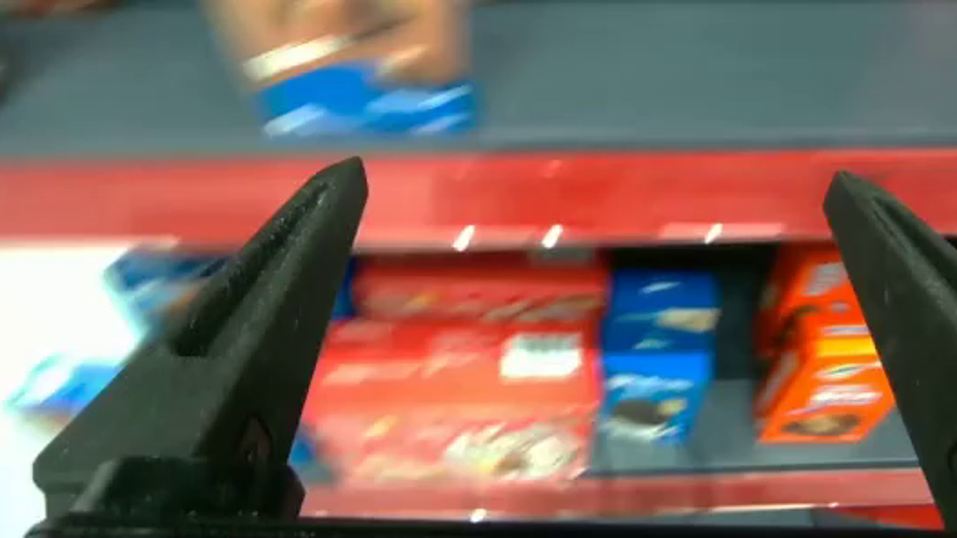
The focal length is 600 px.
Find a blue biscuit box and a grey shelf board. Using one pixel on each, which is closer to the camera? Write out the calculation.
Blue biscuit box: pixel (663, 302), depth ≈ 52.8 cm
Grey shelf board: pixel (727, 19), depth ≈ 33.6 cm
Comparison: 33.6 < 52.8
Closer to the camera: grey shelf board
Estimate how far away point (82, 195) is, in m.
0.249
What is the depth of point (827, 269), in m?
0.523
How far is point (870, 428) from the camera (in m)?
0.570
